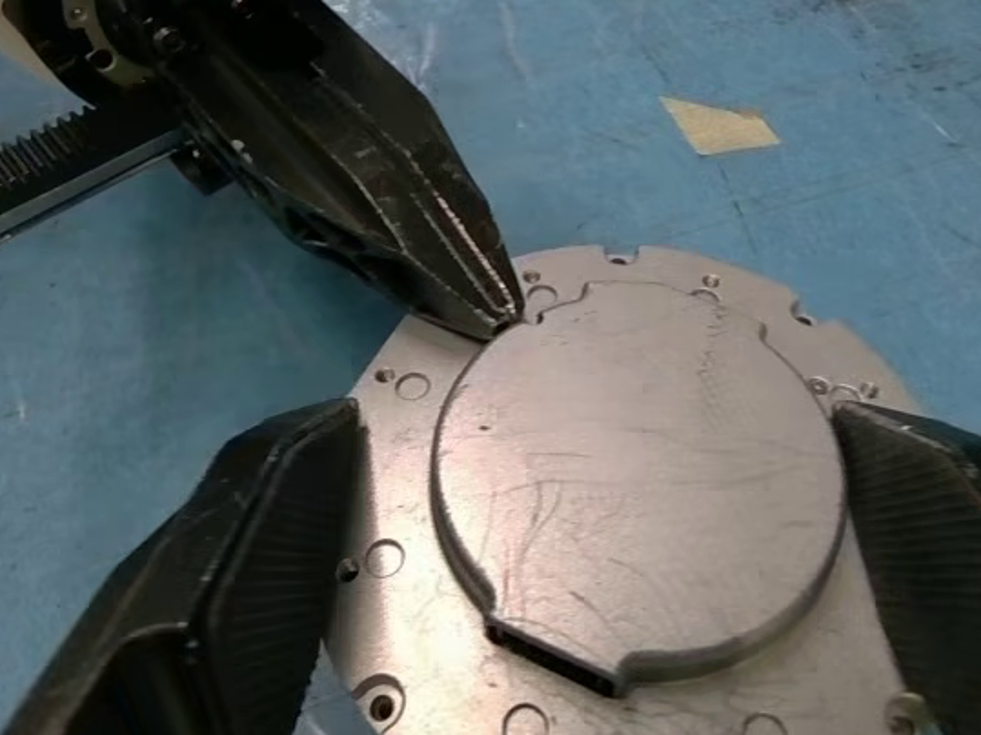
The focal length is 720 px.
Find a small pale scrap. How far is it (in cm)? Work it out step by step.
Location: (718, 131)
Edges: (677, 125), (778, 141)
Apparent size = √((778 − 677)² + (141 − 125)²) = 102 px
Actual size ≈ 2.9 cm
Depth = focal length × actual size / apparent size = 720 × 2.9 / 102 = 20.5 cm
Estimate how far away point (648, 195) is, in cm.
19.1
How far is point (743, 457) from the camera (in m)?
0.09
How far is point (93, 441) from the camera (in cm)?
15.6
